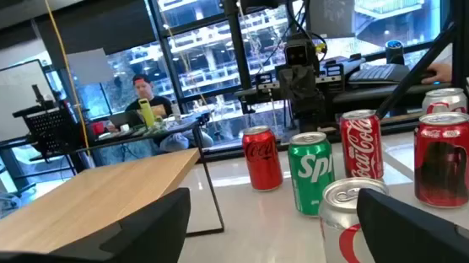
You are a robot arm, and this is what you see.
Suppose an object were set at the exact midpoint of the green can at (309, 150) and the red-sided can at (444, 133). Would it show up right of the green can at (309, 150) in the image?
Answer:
Yes
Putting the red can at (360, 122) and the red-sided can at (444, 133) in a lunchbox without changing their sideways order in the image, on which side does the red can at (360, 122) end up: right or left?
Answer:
Left
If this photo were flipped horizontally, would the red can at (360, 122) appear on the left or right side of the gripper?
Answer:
Left
